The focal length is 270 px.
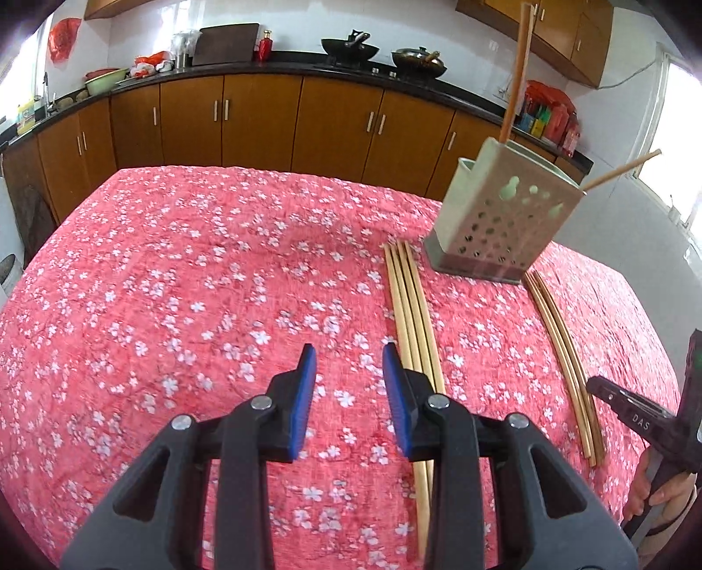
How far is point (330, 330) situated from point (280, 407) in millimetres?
117

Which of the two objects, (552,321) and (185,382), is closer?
(185,382)

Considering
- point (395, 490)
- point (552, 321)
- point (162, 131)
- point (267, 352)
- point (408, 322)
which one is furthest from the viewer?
point (162, 131)

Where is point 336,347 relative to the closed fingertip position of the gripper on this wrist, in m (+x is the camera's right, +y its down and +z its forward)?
(-0.009, 0.007, 0.054)

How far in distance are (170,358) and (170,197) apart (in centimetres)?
22.4

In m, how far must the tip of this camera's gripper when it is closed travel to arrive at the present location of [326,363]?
0.05

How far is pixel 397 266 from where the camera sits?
254 mm

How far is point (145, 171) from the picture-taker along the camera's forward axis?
302 mm

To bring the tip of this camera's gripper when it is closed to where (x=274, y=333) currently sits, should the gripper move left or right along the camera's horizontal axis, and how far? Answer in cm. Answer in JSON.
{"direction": "left", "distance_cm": 5.2}

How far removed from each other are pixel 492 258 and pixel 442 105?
4.018ft

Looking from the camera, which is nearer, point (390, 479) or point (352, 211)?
point (390, 479)

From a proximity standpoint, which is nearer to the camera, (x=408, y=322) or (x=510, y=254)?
(x=408, y=322)

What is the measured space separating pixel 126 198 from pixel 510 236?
46.3cm

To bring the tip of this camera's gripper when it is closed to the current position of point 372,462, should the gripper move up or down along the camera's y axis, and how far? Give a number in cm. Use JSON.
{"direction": "down", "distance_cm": 6.8}

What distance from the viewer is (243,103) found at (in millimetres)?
994

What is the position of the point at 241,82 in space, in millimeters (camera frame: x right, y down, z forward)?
(-507, -949, 912)

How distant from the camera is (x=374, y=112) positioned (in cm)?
110.0

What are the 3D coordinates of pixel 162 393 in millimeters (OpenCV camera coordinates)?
(-119, 67, 130)

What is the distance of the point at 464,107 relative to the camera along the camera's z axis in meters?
1.06

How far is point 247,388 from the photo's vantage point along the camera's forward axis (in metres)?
0.15

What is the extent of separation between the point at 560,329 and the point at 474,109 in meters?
1.33

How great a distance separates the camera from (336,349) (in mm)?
183

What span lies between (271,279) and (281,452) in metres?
0.17

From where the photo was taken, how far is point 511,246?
24.3cm

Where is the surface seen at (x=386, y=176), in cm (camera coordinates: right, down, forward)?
(19.6, -59.4, 136.7)

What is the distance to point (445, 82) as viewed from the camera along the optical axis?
53.87 inches

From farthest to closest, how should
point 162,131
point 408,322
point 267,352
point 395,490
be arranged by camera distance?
point 162,131 > point 408,322 > point 267,352 > point 395,490
